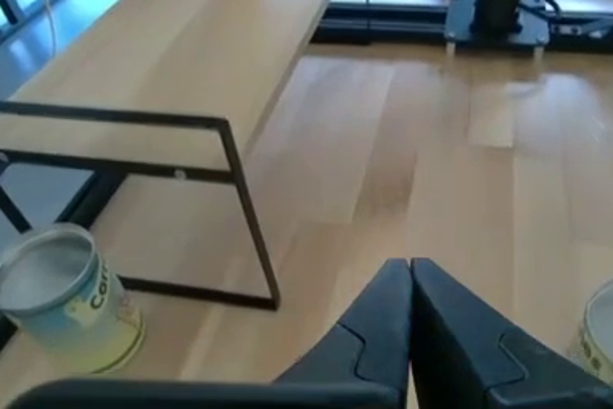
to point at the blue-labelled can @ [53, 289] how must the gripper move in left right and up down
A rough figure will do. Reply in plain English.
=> Adjust 8 inches left and 5 inches down.
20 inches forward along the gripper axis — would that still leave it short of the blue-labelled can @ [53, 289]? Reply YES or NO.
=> NO
